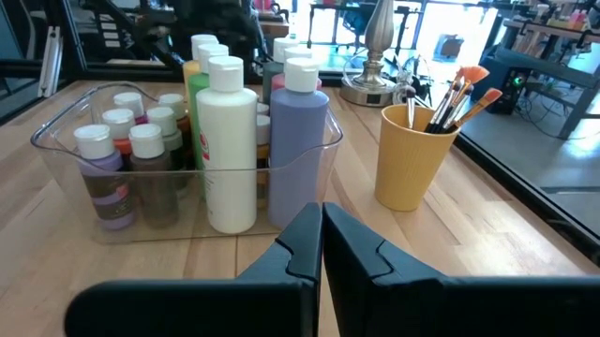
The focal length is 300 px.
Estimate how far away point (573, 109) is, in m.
2.706
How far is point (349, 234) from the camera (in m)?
0.079
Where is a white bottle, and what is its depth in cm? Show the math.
Pixel: (226, 101)
Endpoints: (202, 145), (255, 145)
Apparent span = 255 - 202 = 53 px
Real span ≈ 4.4 cm
Depth = focal length · real span / apparent span = 300 · 4.4 / 53 = 24.9 cm
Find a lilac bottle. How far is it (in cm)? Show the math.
Pixel: (298, 102)
Endpoints: (271, 141), (320, 145)
Apparent span = √((320 - 271)² + (145 - 141)²) = 49 px
Real span ≈ 4.2 cm
Depth = focal length · real span / apparent span = 300 · 4.2 / 49 = 25.7 cm
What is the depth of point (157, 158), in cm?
26.6
